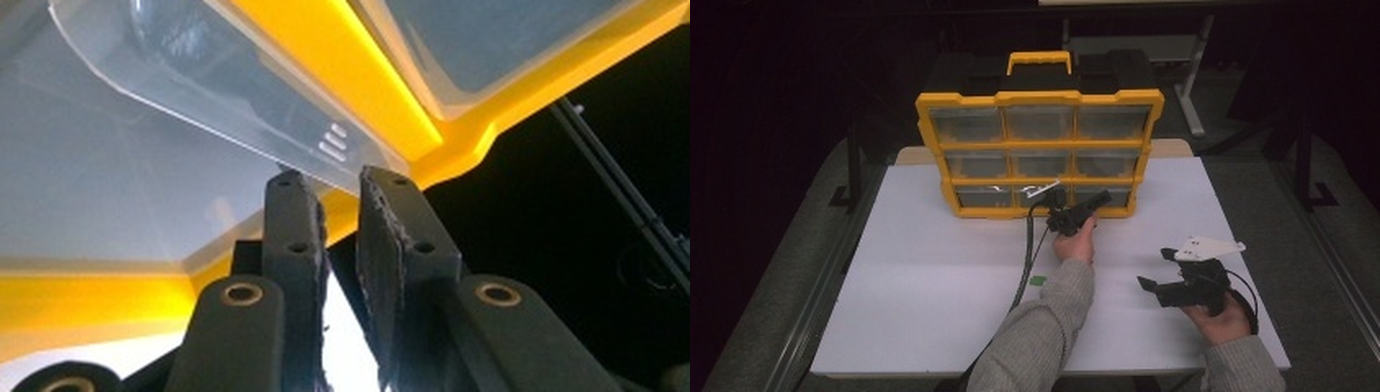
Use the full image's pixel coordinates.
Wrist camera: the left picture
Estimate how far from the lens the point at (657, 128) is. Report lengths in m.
1.054m

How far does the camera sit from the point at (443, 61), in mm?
120mm

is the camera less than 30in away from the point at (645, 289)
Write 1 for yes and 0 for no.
0

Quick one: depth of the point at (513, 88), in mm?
149mm

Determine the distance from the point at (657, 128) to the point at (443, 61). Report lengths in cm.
109.8cm

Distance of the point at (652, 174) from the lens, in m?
1.041m

